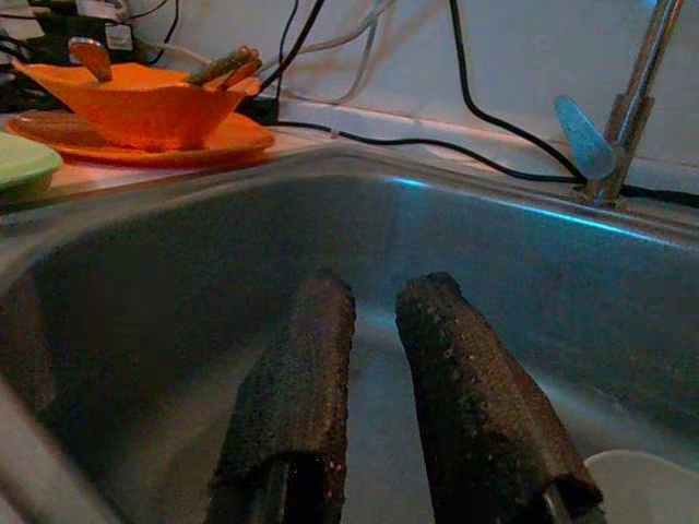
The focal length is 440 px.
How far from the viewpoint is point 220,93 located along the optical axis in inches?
13.92

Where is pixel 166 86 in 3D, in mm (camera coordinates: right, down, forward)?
(-135, -128, 325)

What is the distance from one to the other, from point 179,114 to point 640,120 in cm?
37.1

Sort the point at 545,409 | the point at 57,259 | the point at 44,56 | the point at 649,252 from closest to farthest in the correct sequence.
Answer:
the point at 545,409 < the point at 57,259 < the point at 649,252 < the point at 44,56

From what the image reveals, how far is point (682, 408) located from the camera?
33.4 centimetres

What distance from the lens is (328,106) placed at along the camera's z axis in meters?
0.543

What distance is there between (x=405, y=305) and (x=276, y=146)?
0.383 m

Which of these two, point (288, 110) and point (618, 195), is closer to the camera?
point (618, 195)

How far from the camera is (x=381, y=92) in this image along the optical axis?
0.508 metres

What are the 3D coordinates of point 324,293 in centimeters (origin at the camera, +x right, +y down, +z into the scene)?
(-0.4, 0.7, 8.9)

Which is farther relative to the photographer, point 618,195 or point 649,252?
point 618,195

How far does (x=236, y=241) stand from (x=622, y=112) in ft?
1.075

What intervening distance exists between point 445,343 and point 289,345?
26 millimetres

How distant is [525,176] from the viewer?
0.429 m

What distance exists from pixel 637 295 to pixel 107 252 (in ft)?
1.240

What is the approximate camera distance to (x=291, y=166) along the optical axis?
1.316ft

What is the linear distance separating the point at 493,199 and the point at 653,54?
0.517ft

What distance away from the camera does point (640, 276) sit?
1.092 feet

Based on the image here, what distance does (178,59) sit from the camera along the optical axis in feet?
2.152

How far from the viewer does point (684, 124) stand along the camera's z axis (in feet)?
1.226

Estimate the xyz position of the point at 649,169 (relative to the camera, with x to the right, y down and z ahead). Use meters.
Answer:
(0.276, -0.080, 0.392)

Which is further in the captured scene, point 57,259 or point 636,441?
point 636,441

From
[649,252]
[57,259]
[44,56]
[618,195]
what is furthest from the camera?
[44,56]
